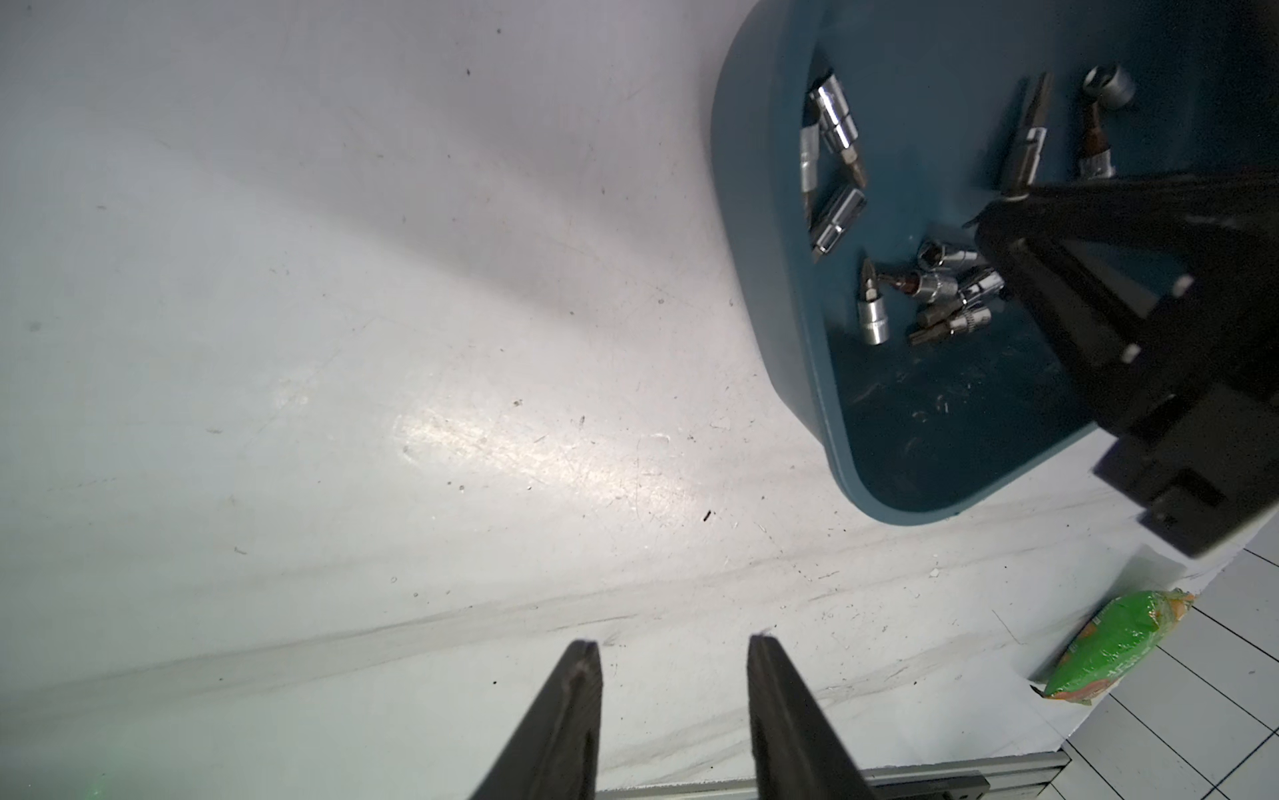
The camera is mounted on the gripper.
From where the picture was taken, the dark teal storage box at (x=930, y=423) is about 18.5 cm away.
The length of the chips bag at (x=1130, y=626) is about 14.5 cm.
